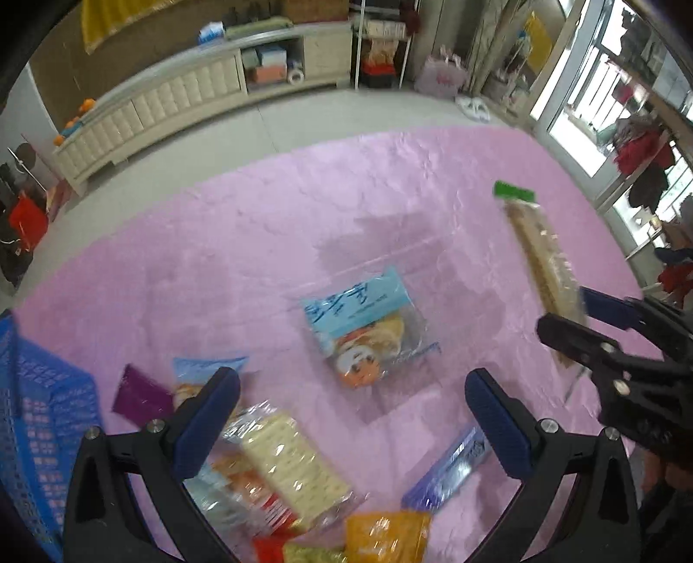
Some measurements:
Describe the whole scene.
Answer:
A table with a pink cover has several wrapped snacks on it, with one packet alone near the middle and others grouped towards the bottom. A black gripper reaches in from the bottom, and another black robotic arm on the right holds up a long packet with a green end. Behind the table are a pale floor, a low cream cabinet and a bright glass door with clothes hanging near it.
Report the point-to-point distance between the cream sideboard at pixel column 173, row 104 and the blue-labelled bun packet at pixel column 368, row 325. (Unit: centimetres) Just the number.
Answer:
137.3
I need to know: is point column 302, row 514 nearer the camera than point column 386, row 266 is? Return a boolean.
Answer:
True
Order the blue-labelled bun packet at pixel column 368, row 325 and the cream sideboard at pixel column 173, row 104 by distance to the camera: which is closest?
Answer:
blue-labelled bun packet
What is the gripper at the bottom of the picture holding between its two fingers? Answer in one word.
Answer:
Nothing
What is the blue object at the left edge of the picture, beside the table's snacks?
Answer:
A blue plastic basket
